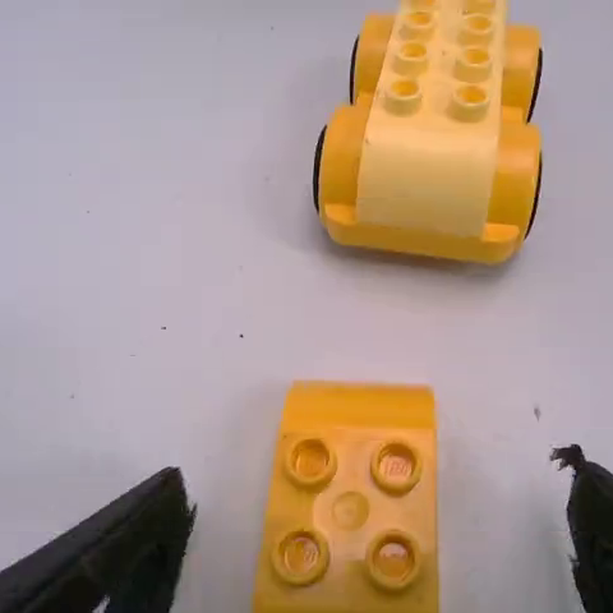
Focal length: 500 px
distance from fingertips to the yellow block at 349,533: 1.0 cm
